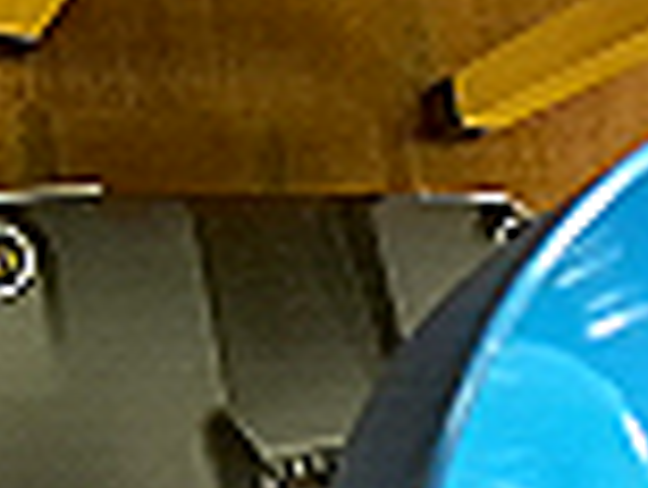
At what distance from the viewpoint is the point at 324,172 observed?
1.118 m

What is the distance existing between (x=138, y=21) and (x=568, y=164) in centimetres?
82.2

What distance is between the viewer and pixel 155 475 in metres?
0.532

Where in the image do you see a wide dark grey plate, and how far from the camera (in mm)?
(96, 416), 527 mm

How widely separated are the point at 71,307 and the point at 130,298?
1.84 inches

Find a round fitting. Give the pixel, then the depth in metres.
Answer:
(4, 256), 0.522 metres

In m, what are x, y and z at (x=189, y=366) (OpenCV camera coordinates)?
(-0.103, 0.094, 0.575)

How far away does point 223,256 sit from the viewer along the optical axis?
0.683m

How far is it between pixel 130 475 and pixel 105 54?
0.599 m

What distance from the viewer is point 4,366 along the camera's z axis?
50.5 centimetres

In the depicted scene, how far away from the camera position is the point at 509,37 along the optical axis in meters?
1.424

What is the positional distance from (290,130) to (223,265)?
45.9 cm

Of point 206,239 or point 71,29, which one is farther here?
point 71,29

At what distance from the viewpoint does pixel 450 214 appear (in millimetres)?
814

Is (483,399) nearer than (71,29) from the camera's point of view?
Yes

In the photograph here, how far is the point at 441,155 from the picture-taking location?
1268 millimetres

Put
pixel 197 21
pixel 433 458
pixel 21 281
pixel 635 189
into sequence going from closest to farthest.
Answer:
pixel 433 458 < pixel 635 189 < pixel 21 281 < pixel 197 21

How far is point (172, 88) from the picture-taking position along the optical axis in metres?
0.993

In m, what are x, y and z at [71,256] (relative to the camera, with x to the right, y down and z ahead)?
(-0.191, 0.009, 0.557)
